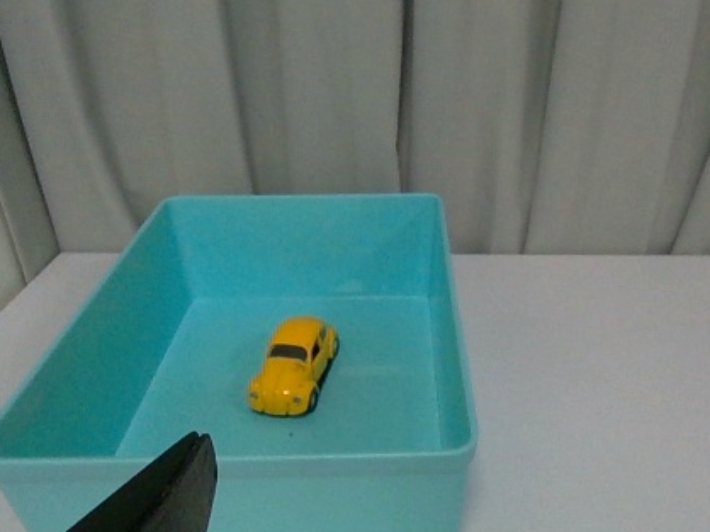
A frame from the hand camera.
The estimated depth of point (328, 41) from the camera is 565 mm.
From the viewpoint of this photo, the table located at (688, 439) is 445 mm away.
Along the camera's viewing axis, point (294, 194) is 638 mm out.
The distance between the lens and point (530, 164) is 621 mm.
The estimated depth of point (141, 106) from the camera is 619 mm.
